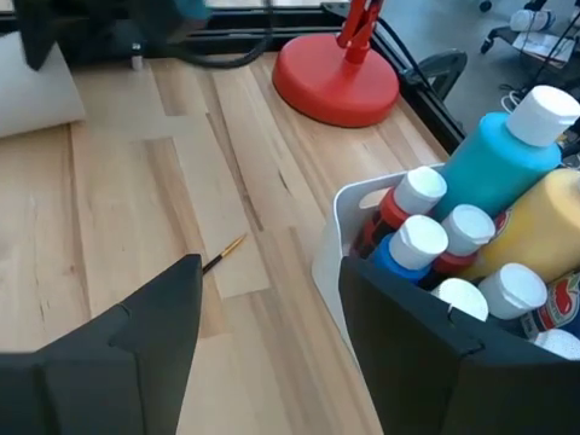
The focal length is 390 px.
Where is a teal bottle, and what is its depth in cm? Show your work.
Location: (505, 156)
Edge pixels: (478, 127), (529, 188)
Apparent span = √((529 - 478)² + (188 - 127)²) = 80 px
True span ≈ 4.6 cm
Depth = focal length · true span / apparent span = 390 · 4.6 / 80 = 22.4 cm
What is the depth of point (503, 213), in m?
0.242
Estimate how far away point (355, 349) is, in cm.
9.6
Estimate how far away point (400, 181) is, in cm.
28.3
